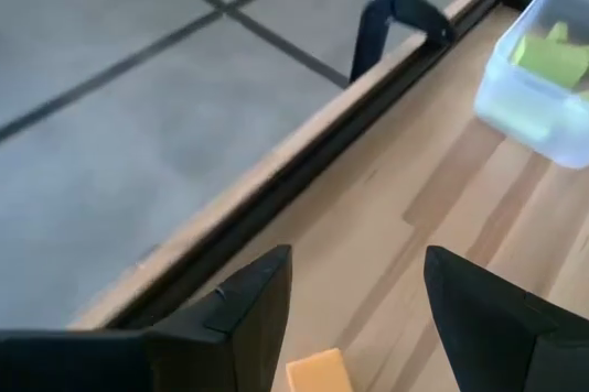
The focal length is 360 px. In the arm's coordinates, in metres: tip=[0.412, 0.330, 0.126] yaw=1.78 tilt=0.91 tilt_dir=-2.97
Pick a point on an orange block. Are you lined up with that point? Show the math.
Orange block: pixel (319, 379)
Going straight down, the gripper lands at: (338, 346)
Gap right in the image ≈ -0.013 m
Gap up in the image ≈ -0.021 m
Image right, in the arm's axes = (cos(yaw), sin(yaw)) = (cos(1.78), sin(1.78)) = (-0.208, 0.978)
Image up, in the arm's axes = (-sin(yaw), cos(yaw)) = (-0.978, -0.208)
Move = gap right × image right + gap up × image up = -0.013 × (-0.208, 0.978) + (-0.021) × (-0.978, -0.208) = (0.023, -0.008) m
Goal = tip + move = (0.412, 0.330) + (0.023, -0.008) = (0.435, 0.322) m
Distance to move = √(0.023² + (-0.008)²) = 0.024 m
Lined up (within 0.02 m)? 0.024 ≥ 0.02, so no
